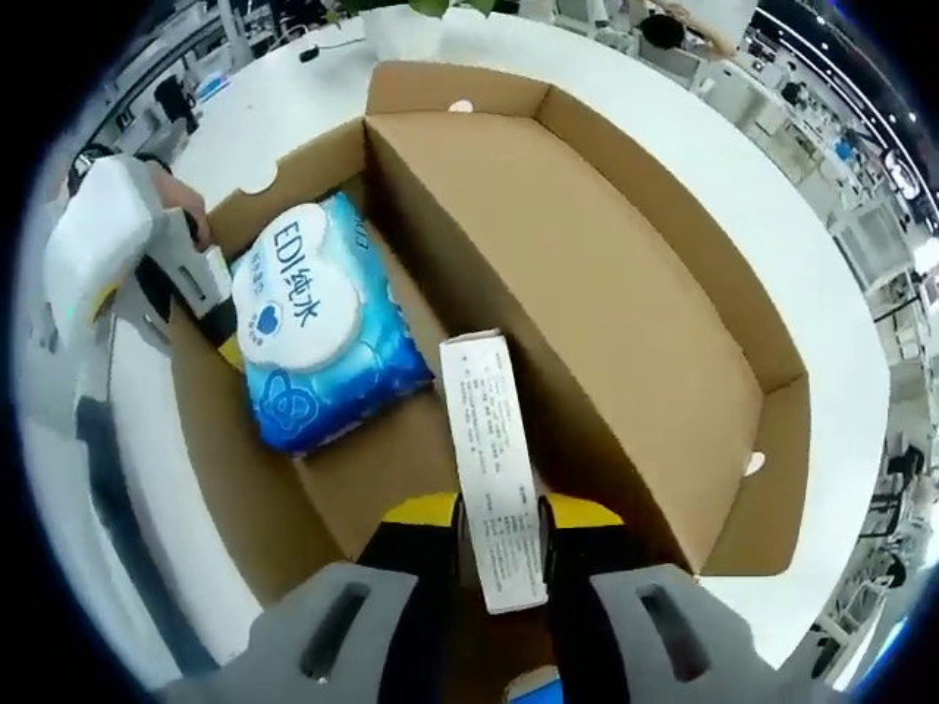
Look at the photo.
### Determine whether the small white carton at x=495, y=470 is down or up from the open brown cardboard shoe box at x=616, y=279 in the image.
down

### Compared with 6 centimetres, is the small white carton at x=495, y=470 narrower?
yep

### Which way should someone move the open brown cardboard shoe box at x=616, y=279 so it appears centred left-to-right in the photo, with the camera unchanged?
left

